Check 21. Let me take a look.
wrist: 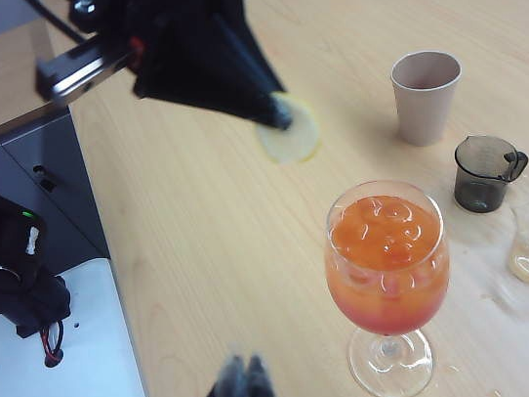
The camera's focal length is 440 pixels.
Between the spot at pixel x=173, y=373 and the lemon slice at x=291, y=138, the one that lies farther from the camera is the spot at pixel x=173, y=373.
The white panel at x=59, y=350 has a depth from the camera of 47.3 centimetres.
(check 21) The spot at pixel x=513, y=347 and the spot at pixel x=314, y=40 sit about 56.0 centimetres from each other.
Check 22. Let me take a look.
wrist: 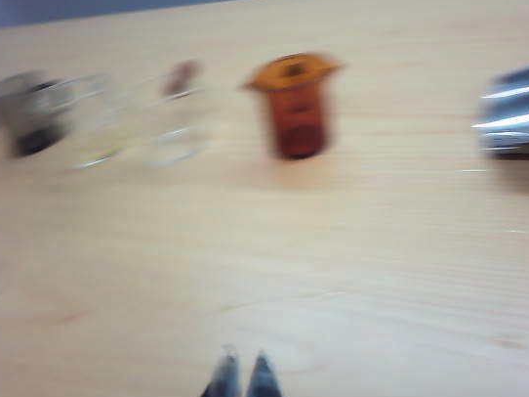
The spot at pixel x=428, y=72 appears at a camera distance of 40.1 centimetres.
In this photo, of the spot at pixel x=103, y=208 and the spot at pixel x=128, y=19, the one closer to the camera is the spot at pixel x=103, y=208.
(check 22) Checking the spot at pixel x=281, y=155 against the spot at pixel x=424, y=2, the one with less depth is the spot at pixel x=281, y=155.
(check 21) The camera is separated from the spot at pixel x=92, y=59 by 21.1 centimetres.
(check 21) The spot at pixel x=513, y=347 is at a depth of 37.7 centimetres.
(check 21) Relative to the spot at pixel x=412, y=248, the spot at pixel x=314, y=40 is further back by 49.3 centimetres.
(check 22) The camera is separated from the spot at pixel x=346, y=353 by 21.3 centimetres.
